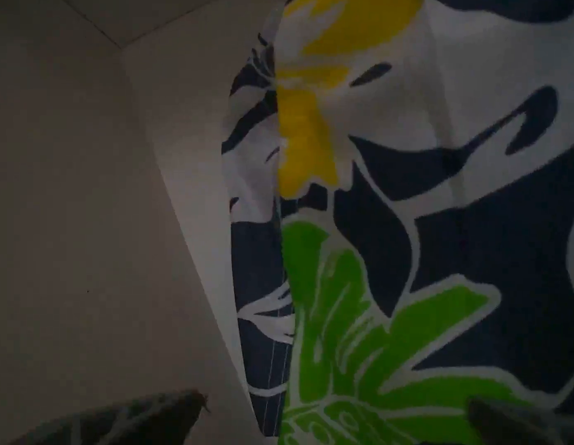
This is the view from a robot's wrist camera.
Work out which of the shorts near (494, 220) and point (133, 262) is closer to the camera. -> shorts near (494, 220)
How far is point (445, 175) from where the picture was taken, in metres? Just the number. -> 0.110
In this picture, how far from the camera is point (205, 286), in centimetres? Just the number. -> 33.9
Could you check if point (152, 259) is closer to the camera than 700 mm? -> yes
